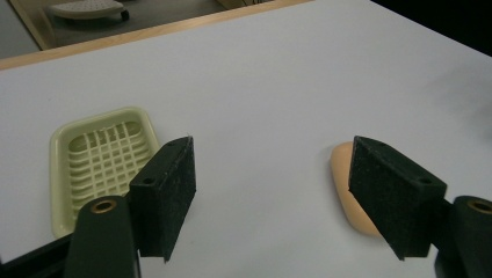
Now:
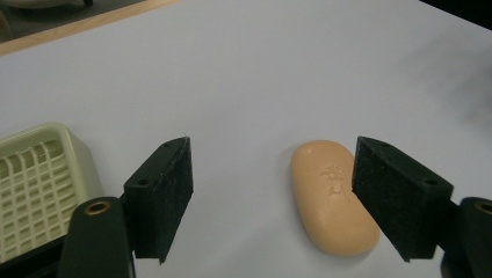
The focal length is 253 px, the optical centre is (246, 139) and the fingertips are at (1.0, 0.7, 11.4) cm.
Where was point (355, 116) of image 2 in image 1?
[384, 125]
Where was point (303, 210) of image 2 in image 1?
[343, 197]
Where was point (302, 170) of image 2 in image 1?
[340, 165]
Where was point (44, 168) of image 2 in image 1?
[124, 143]
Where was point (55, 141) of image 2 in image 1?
[132, 122]
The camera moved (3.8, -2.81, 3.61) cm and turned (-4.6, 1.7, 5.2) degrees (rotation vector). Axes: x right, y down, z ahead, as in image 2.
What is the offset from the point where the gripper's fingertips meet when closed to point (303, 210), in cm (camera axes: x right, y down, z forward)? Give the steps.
Match in image 1: (343, 197)
Lens distortion: small
Corrected for the turn = (343, 197) rotated by (4.6, -1.7, -5.2) degrees = (337, 167)
Shift in y = 167 − 210 = -43 px
Pixels from centre = 167 − 139 = 28 px
Depth = (focal length × move down − pixels from centre × move ahead) ÷ shift = (253 × (-2.81) − 28 × 3.61) ÷ (-43) = (-710.93 − 101.08) ÷ (-43) = -812.01 ÷ (-43) = 18.9 cm
Right of the camera = (x − centre x) × depth ÷ focal length = (303 − 246) × 18.9 ÷ 253 = 4.3 cm
Down from the camera = (y − centre y) × depth ÷ focal length = (210 − 139) × 18.9 ÷ 253 = 5.3 cm
Offset = (right, down, depth) − fingertips = (4.3, 5.3, 18.9) − (1.0, 0.7, 11.4) = (3.3, 4.6, 7.5) cm
Is that point where the fingertips would close? no
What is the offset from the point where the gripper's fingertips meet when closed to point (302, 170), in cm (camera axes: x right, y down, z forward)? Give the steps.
Match in image 1: (340, 165)
Lens distortion: small
Corrected for the turn = (340, 165) rotated by (4.6, -1.7, -5.2) degrees = (332, 136)
Shift in y = 136 − 170 = -34 px
Pixels from centre = 136 − 139 = -3 px
Depth = (focal length × move down − pixels from centre × move ahead) ÷ shift = (253 × (-2.81) − (-3) × 3.61) ÷ (-34) = (-710.93 − (-10.83)) ÷ (-34) = -700.1 ÷ (-34) = 20.6 cm
Right of the camera = (x − centre x) × depth ÷ focal length = (302 − 246) × 20.6 ÷ 253 = 4.6 cm
Down from the camera = (y − centre y) × depth ÷ focal length = (170 − 139) × 20.6 ÷ 253 = 2.5 cm
Offset = (right, down, depth) − fingertips = (4.6, 2.5, 20.6) − (1.0, 0.7, 11.4) = (3.6, 1.8, 9.2) cm
Is that point where the fingertips would close? no
